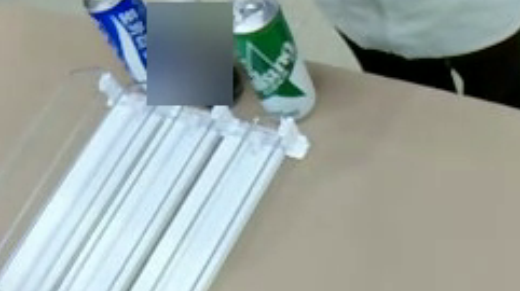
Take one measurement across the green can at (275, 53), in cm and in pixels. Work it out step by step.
Real span: about 5.2 cm
Edge pixels: (243, 67), (296, 44)
Span in the image = sqrt((296 - 243)^2 + (67 - 44)^2) = 58 px
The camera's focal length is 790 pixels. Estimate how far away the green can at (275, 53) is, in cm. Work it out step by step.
Distance = focal length * real span / span in the image = 790 * 5.2 / 58 = 70.8 cm
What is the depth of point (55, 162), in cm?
81.0
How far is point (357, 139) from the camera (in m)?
0.703
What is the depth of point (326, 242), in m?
0.663
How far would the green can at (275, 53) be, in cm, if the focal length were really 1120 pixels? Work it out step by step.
Distance = focal length * real span / span in the image = 1120 * 5.2 / 58 = 100.4 cm
